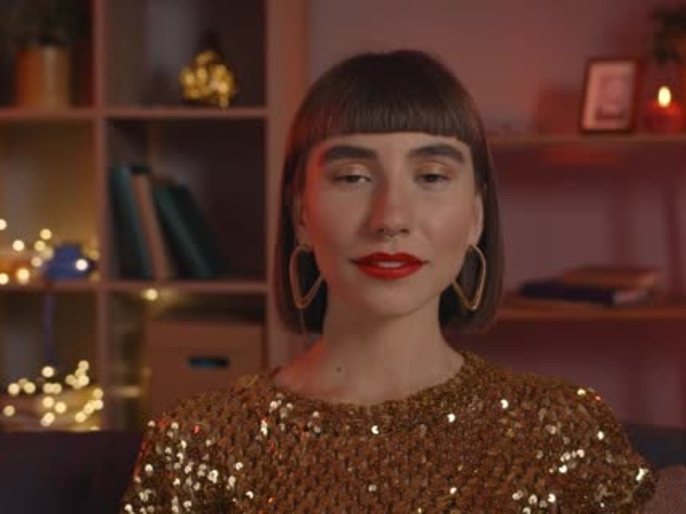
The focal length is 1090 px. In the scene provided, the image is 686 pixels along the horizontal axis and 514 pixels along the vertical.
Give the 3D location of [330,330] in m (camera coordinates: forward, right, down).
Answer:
(1.07, -0.01, 0.07)

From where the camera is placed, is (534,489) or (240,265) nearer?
(534,489)

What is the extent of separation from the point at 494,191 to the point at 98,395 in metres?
1.61

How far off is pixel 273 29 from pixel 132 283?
0.62 meters

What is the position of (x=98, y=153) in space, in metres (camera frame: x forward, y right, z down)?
(2.34, -0.52, -0.22)

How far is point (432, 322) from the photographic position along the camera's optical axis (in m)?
1.07

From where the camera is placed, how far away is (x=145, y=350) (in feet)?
8.48

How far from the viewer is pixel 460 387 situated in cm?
105

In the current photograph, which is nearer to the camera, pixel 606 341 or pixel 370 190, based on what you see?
pixel 370 190

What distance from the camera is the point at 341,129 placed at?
101 cm

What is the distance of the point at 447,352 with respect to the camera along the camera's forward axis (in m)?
1.09

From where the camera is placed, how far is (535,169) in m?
2.63

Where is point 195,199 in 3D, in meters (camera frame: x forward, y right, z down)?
(2.70, -0.37, -0.14)

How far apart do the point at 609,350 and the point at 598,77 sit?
0.69 metres

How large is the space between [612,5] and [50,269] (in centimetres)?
144

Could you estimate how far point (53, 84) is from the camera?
2453mm

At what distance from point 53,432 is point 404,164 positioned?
696mm

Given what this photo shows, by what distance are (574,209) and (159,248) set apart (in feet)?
3.26

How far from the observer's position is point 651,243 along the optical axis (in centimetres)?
261

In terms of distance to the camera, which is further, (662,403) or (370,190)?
(662,403)

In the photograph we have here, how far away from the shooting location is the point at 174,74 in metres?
2.69
